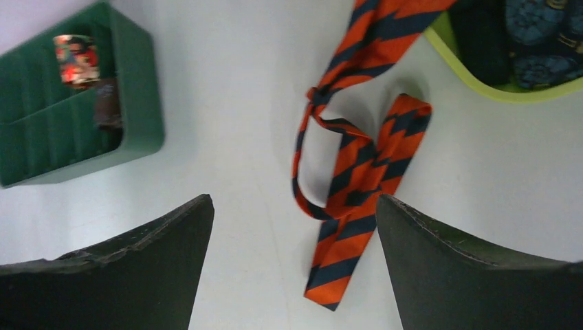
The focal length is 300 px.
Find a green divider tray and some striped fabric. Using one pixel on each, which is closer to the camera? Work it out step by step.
Green divider tray: pixel (55, 147), depth ≈ 47.9 cm
Striped fabric: pixel (389, 22), depth ≈ 29.0 cm
Depths: 29.0 < 47.9
Closer: striped fabric
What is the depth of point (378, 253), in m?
0.359
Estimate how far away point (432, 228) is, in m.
0.097
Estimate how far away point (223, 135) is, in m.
0.445
